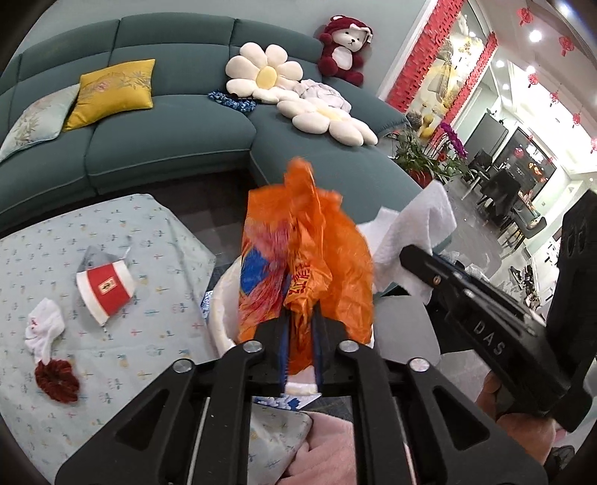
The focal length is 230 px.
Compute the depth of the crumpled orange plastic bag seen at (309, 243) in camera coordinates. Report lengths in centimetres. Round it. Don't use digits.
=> thirteen centimetres
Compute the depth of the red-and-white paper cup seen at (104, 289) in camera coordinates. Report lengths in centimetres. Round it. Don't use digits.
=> twenty-three centimetres
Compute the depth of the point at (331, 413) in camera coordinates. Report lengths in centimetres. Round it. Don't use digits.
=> sixty-three centimetres
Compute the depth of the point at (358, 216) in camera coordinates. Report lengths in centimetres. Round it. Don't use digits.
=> sixty-six centimetres
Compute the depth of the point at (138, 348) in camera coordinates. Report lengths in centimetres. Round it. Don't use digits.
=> twenty-three centimetres
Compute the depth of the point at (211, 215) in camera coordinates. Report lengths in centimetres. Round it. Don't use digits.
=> one hundred centimetres
